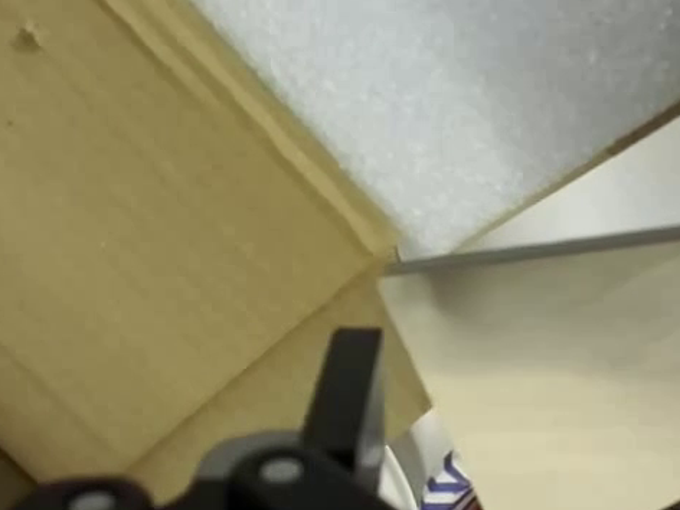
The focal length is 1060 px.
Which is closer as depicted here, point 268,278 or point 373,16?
point 373,16

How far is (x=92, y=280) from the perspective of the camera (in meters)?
0.28

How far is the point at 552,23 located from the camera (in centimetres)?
22.5

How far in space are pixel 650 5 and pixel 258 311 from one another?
0.426ft

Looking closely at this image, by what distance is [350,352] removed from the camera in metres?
0.15

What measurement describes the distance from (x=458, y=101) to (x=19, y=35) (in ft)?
0.36

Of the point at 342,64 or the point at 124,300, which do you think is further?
the point at 124,300

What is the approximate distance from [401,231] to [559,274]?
0.400 ft

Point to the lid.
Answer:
(628, 359)

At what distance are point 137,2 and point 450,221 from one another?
94 millimetres

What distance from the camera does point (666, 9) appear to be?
214 millimetres

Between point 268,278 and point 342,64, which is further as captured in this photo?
point 268,278

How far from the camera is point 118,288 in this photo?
28.5 cm

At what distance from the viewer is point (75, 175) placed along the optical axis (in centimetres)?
27.8

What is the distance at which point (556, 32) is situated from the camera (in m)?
0.23

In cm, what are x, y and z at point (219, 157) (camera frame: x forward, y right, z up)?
(27.7, -3.0, 2.5)

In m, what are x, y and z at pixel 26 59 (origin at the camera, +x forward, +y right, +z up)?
(0.271, -0.076, 0.048)

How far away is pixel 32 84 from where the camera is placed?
27.2 cm
